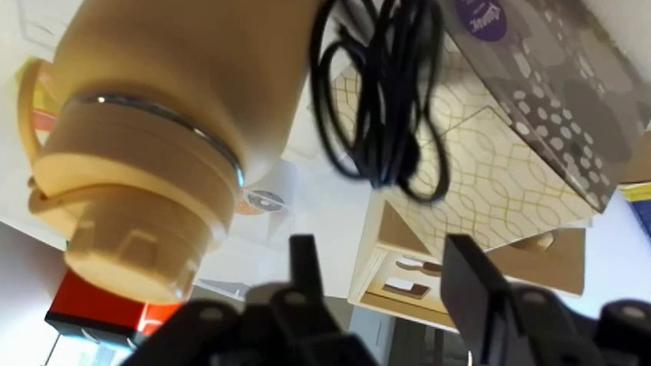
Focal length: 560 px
Operator: Which one is closer up, the point at (555, 70) or the point at (630, 35)?
Robot: the point at (555, 70)
Operator: The point at (81, 323) is further than the point at (110, 15) by how much (mm)?
Robot: approximately 2696 millimetres
Operator: Which object, the point at (435, 75) or the point at (305, 24), has more distance to the camera?
Robot: the point at (435, 75)
Operator: At what distance from the camera does the point at (620, 286) appear (mm)?
Robot: approximately 685 millimetres
Operator: How far are the point at (305, 24) and the point at (555, 70) from each other (mm)?
Robot: approximately 146 millimetres
Operator: Compute the norm of the vector from the point at (435, 75) to the point at (81, 323). [mm]
Robot: approximately 3036 millimetres
